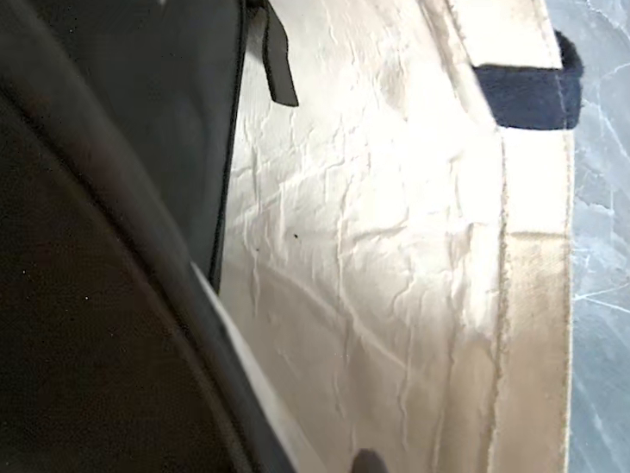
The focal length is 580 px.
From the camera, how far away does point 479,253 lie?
0.884 ft

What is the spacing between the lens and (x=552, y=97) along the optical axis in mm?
197

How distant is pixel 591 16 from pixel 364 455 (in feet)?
1.66

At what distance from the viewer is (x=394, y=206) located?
284 mm

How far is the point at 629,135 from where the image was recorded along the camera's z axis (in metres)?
0.53

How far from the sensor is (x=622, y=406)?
21.37 inches

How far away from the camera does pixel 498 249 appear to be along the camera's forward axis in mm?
266

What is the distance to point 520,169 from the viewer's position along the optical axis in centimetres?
24.5

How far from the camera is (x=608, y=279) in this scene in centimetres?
52.3

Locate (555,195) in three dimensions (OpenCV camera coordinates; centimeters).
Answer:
(10.2, -1.8, 24.7)

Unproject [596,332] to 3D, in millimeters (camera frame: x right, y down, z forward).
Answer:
(244, 75, 518)

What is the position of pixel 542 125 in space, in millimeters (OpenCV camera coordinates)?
(87, -41, 220)

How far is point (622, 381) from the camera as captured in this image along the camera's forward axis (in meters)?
0.54
